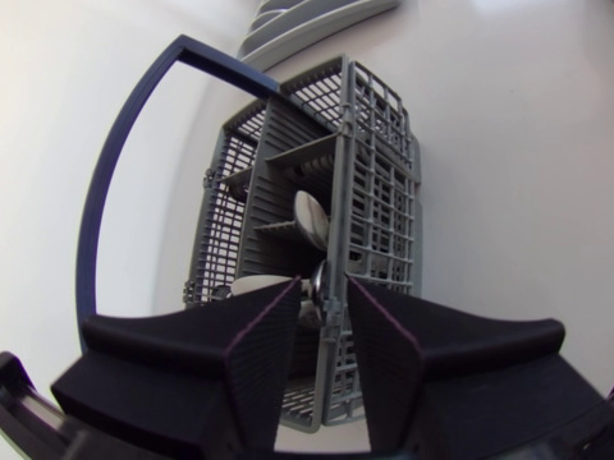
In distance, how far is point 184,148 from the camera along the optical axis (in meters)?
0.707

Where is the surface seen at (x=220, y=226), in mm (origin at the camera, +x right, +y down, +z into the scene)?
(-77, -2, 253)

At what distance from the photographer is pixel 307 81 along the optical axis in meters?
0.195

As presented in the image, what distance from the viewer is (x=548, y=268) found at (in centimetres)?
14.6

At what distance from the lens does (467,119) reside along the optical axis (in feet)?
0.695

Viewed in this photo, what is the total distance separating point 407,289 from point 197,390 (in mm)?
166

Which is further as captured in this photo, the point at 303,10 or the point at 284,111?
the point at 303,10

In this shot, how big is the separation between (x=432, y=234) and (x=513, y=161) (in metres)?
0.089

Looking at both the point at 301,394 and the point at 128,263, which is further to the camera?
the point at 128,263

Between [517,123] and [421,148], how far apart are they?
92mm

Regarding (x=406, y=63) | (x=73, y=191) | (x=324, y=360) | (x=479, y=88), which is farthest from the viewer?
(x=73, y=191)

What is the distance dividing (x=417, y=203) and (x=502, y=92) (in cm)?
13.0

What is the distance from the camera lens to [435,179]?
224 millimetres

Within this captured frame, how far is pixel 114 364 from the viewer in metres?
0.043

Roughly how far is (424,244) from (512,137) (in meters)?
0.116

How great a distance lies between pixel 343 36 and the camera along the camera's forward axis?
0.362 metres

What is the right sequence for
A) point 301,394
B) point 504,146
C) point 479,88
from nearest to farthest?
point 301,394 → point 504,146 → point 479,88

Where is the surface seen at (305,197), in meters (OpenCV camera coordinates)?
(-0.001, -0.017, 0.150)

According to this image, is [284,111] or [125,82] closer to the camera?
[284,111]

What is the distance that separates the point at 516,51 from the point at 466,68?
0.189ft

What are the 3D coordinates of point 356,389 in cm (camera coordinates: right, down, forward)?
(2.4, 8.1, 12.9)

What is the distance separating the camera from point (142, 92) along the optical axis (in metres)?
0.127

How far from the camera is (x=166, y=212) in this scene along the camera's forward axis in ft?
2.194
